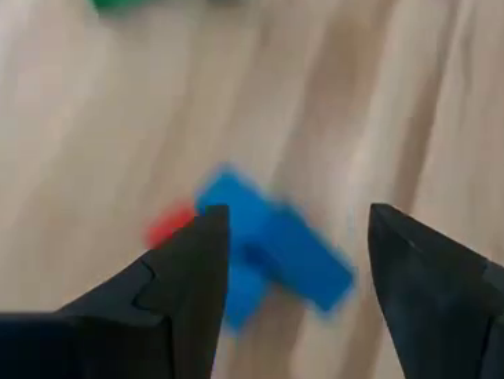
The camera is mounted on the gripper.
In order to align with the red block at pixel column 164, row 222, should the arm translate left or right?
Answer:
left
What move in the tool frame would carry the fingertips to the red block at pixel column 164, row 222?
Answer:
6.5 cm to the left, 6.7 cm down, 12.2 cm forward
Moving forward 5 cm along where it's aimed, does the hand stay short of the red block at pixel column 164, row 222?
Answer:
Yes
